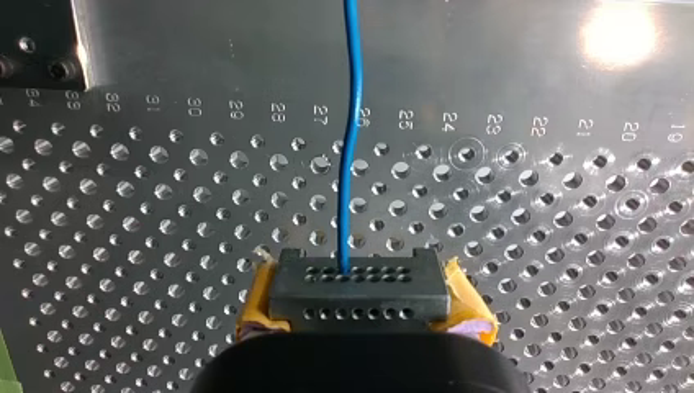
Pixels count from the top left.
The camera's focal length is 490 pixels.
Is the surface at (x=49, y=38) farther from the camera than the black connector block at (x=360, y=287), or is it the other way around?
The surface at (x=49, y=38).
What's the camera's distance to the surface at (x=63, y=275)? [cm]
About 28.1 centimeters.
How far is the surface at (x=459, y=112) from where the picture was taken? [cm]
About 22.5 centimeters.
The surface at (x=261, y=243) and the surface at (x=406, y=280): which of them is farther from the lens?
The surface at (x=261, y=243).
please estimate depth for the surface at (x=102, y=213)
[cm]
About 26.2 centimeters.
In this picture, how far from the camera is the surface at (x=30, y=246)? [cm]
About 27.7 centimeters.
